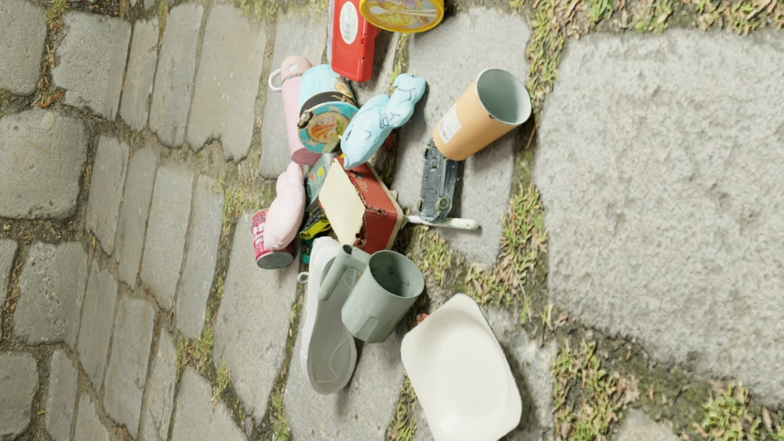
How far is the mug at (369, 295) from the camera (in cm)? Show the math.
Edge pixels: (408, 257), (349, 333)
Actual size: about 13.1 cm
Size in pixels = sqrt((408 - 349)^2 + (333 - 257)^2) = 96 px
Focal length: about 830 px
Distance from the camera = focal length * actual size / size in pixels = 830 * 13.1 / 96 = 113.3 cm
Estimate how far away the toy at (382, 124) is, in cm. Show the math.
Edge pixels: (425, 80), (343, 164)
Actual size: about 17.3 cm
Size in pixels = sqrt((425 - 343)^2 + (164 - 80)^2) = 117 px
Distance from the camera = focal length * actual size / size in pixels = 830 * 17.3 / 117 = 122.7 cm
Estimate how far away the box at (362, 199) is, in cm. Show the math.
Edge pixels: (336, 157), (382, 250)
Actual size: about 15.1 cm
Size in pixels = sqrt((382 - 336)^2 + (250 - 157)^2) = 104 px
Distance from the camera = focal length * actual size / size in pixels = 830 * 15.1 / 104 = 120.5 cm
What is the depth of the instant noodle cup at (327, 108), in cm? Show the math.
Edge pixels: (327, 64), (322, 153)
Actual size: about 14.5 cm
Size in pixels = sqrt((327 - 322)^2 + (153 - 64)^2) = 89 px
Distance from the camera = focal length * actual size / size in pixels = 830 * 14.5 / 89 = 135.2 cm
